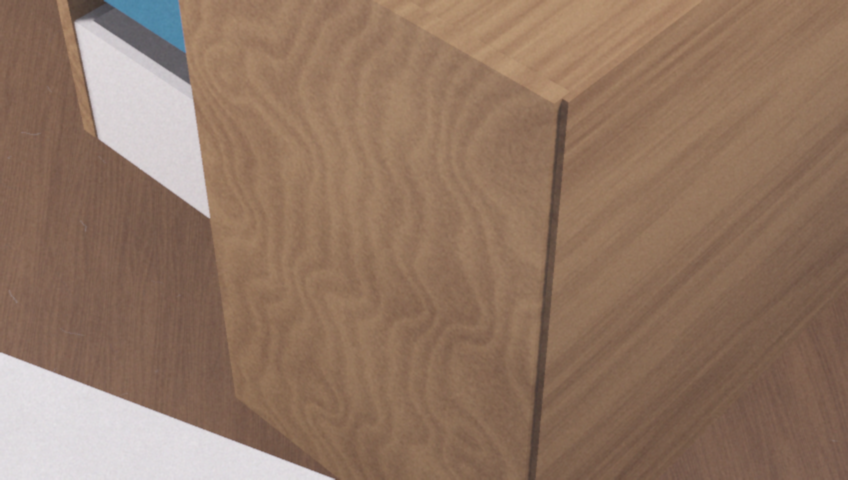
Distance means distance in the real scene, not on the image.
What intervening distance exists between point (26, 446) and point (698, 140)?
360 millimetres

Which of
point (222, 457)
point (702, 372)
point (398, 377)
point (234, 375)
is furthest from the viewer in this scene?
point (234, 375)

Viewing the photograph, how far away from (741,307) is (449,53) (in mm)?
361

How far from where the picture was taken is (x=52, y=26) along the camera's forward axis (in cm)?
132.8

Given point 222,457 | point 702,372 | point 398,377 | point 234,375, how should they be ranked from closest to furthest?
point 222,457 < point 398,377 < point 702,372 < point 234,375

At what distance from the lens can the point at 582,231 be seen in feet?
2.314

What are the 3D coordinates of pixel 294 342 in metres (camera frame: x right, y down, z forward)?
(-0.079, 0.063, 0.927)

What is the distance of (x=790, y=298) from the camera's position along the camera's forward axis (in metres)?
1.015

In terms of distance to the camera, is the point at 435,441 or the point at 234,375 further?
the point at 234,375

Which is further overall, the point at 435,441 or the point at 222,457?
the point at 435,441

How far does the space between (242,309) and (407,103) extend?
0.293 metres

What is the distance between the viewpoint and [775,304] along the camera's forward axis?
995 mm

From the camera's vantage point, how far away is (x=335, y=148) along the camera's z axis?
30.31 inches

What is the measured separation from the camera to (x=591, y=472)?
34.85 inches

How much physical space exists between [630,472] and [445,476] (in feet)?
0.425

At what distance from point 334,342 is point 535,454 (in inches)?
5.87

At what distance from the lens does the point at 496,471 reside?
0.836m

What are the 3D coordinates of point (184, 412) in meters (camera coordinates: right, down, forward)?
(-0.163, 0.117, 1.030)

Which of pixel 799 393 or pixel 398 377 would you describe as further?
pixel 799 393

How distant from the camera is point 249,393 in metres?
1.020

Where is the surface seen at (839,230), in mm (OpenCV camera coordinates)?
(280, -6, 1022)

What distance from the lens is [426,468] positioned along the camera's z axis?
89.5cm

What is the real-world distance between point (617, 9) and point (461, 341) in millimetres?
203
